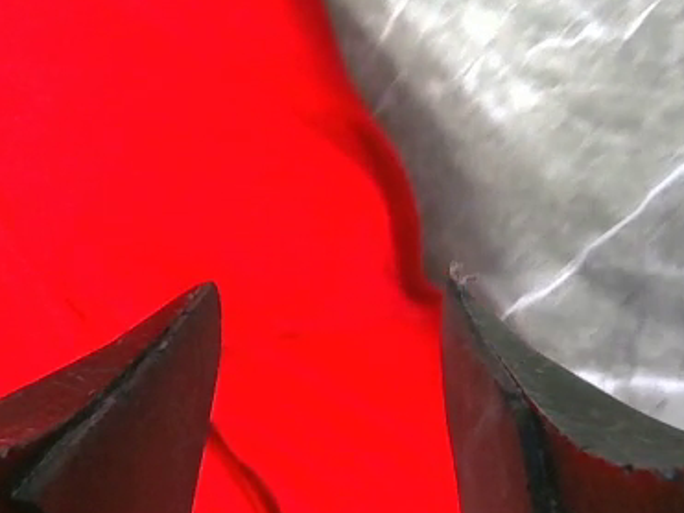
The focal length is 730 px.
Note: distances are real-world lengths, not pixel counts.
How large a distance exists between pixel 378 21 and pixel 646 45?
0.065 metres

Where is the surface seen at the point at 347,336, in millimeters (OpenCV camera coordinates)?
(2, 22, 202)

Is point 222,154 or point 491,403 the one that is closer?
point 491,403

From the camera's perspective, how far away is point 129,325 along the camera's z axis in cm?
25.1

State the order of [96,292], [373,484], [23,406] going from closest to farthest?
[23,406], [373,484], [96,292]

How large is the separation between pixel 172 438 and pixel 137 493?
0.053 feet

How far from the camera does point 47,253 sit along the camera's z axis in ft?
0.857

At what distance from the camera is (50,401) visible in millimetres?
89

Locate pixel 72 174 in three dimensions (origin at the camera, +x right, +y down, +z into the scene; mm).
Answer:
(-89, -27, 240)

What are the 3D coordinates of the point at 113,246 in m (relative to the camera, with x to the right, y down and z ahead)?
(-0.076, -0.004, 0.242)

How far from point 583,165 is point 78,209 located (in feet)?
0.540

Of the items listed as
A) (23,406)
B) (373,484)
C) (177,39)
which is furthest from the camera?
(373,484)

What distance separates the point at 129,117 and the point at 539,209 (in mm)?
124

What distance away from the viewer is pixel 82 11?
8.33 inches

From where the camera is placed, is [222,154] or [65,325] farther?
[65,325]

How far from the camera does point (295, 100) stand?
18.4 cm

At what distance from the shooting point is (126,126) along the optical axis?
22.0 centimetres

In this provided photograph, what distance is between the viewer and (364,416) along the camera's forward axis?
0.210 m

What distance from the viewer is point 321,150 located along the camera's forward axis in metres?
0.185

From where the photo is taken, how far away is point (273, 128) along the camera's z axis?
0.190 m

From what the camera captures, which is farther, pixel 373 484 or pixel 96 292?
pixel 96 292

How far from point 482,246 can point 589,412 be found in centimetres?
10.7
